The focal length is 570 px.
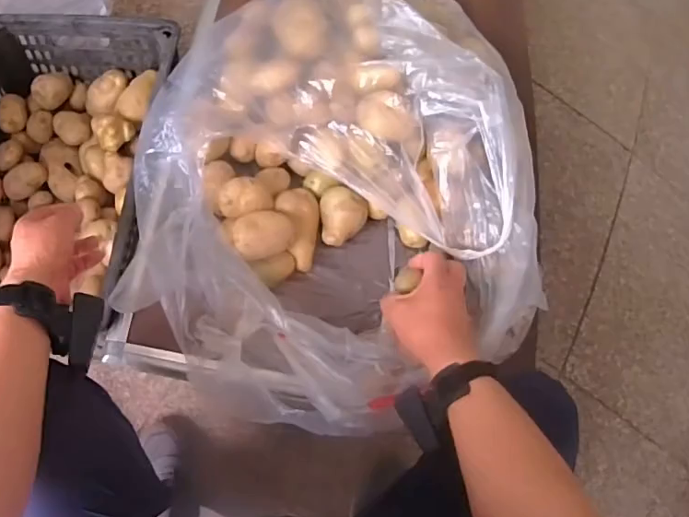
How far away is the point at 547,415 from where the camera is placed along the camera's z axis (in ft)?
1.962

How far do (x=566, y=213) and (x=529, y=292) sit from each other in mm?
574

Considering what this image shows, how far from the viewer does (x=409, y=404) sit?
1.804 ft

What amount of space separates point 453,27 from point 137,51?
50.8 cm

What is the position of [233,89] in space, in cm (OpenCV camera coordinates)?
(-13.7, -21.9, 70.0)

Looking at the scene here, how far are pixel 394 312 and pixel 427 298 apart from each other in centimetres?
3.8

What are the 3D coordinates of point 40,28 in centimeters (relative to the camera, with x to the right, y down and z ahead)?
(-47.2, -38.2, 76.4)

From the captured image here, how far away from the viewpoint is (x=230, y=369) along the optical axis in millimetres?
587

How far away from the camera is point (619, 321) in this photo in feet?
3.701

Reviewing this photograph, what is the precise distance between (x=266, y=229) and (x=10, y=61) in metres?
0.611

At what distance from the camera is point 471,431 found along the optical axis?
18.64 inches

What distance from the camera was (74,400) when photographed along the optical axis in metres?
0.438

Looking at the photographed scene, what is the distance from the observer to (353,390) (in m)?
0.613

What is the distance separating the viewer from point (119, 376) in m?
0.878

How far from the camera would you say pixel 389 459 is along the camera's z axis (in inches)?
34.41

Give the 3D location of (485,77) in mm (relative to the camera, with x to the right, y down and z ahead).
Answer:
(178, -218, 656)
